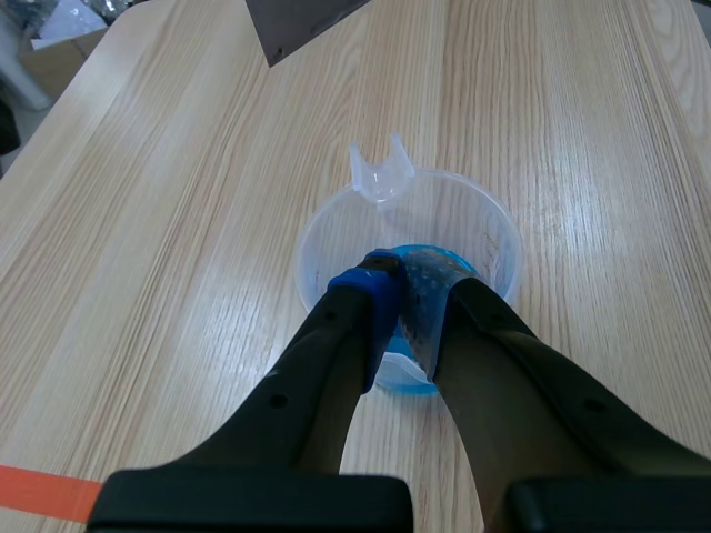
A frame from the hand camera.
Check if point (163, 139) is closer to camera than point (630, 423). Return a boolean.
False
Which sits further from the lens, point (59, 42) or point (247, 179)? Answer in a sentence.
Of point (247, 179) and point (59, 42), the more remote from the camera is point (59, 42).
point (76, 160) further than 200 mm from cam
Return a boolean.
True
